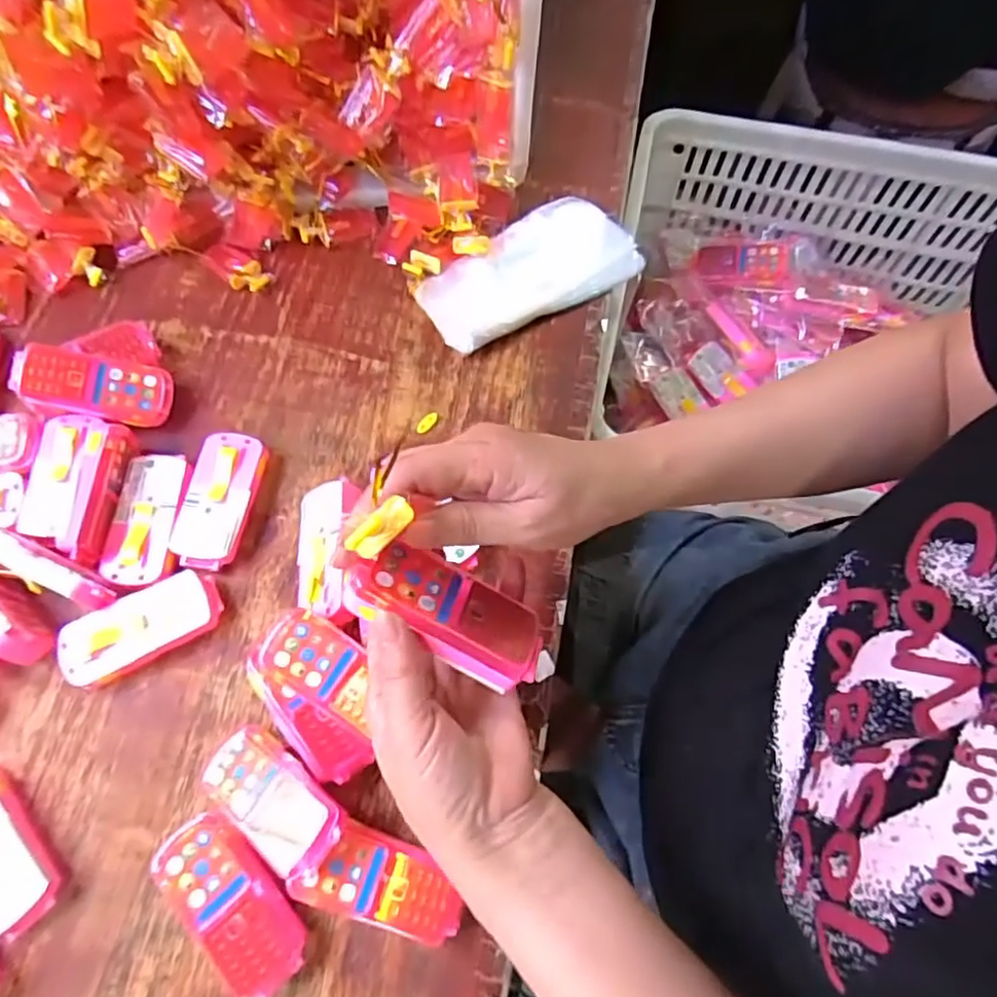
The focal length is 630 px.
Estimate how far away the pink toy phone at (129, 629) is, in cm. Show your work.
Edge pixels: (58, 667), (219, 590)
Actual size across the view: about 12.1 cm
Size in pixels = sqrt((219 - 58)^2 + (667 - 590)^2) = 178 px
Distance from the camera = focal length * actual size / size in pixels = 630 * 12.1 / 178 = 42.8 cm
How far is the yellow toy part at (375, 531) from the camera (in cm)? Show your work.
Edge pixels: (348, 552), (404, 497)
Actual size across the view: about 3.3 cm
Size in pixels = sqrt((404 - 348)^2 + (552 - 497)^2) = 78 px
Distance from the camera = focal length * actual size / size in pixels = 630 * 3.3 / 78 = 26.7 cm
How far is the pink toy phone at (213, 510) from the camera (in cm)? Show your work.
Edge pixels: (241, 433), (194, 569)
Actual size across the view: about 10.6 cm
Size in pixels = sqrt((241 - 194)^2 + (569 - 433)^2) = 144 px
Distance from the camera = focal length * actual size / size in pixels = 630 * 10.6 / 144 = 46.4 cm
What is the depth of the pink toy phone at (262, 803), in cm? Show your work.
Edge pixels: (221, 745), (324, 858)
Actual size across the view: about 9.2 cm
Size in pixels = sqrt((324 - 221)^2 + (858 - 745)^2) = 153 px
Distance from the camera = focal length * actual size / size in pixels = 630 * 9.2 / 153 = 37.9 cm
